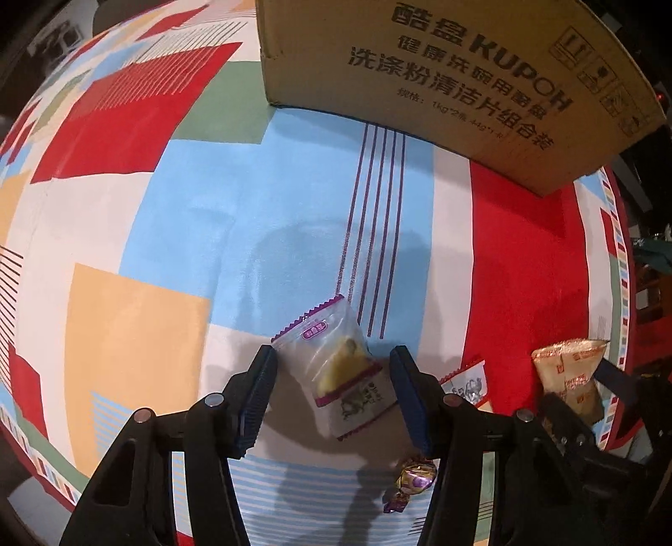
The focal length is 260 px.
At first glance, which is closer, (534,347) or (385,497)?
(385,497)

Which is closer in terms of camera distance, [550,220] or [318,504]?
[318,504]

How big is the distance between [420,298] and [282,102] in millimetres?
154

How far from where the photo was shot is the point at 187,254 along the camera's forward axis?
0.127 metres

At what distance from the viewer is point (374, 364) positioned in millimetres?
118

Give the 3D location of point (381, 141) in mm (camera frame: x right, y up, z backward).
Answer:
(32, 94, -148)

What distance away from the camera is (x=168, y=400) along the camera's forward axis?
0.113 meters

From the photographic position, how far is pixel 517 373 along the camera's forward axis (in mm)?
134

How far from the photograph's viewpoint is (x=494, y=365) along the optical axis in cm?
13.3

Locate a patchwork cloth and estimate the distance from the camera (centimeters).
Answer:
[126, 235], 12.4 centimeters

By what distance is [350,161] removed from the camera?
0.472 ft

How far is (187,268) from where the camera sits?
0.412 ft

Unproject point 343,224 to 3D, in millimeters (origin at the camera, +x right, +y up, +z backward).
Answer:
(6, 33, -137)

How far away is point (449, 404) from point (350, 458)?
77 mm

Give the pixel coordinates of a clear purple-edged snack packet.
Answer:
(336, 370)

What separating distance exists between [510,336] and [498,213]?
0.280 feet

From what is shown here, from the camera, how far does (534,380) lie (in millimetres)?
134

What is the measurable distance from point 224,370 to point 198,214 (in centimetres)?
8.8
